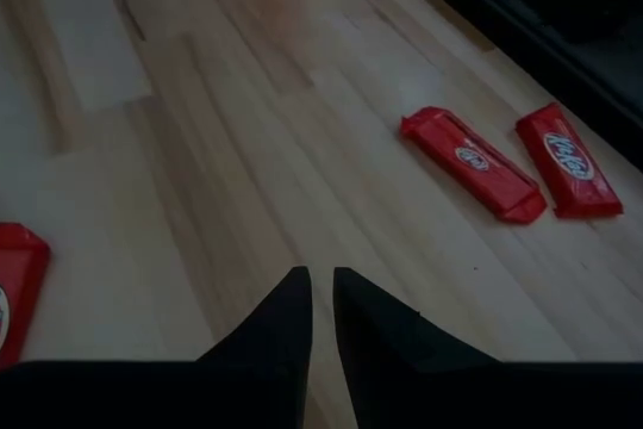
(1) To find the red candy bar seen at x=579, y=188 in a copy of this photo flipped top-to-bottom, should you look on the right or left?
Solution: Right
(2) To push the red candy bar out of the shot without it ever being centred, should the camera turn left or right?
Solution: Left
